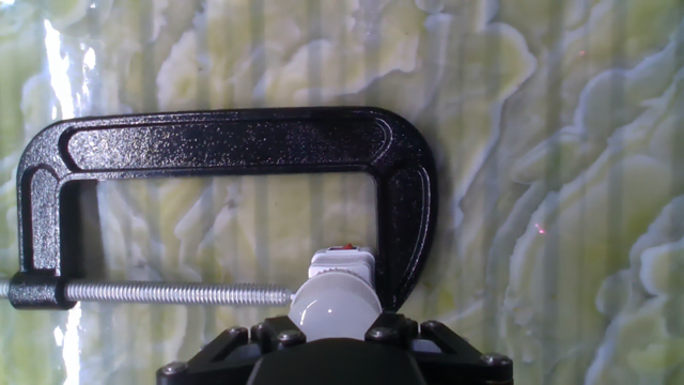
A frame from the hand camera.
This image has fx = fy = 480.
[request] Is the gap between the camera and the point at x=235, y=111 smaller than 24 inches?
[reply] Yes
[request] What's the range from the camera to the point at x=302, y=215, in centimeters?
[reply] Estimated at 34.2 centimeters.
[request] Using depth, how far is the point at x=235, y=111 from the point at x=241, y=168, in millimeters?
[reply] My estimate is 39 millimeters.
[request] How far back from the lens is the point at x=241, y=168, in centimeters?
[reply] Somewhere near 32.9 centimeters.
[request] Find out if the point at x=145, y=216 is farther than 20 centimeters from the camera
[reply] Yes
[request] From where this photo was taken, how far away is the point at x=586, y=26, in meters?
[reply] Roughly 0.315 meters from the viewpoint.
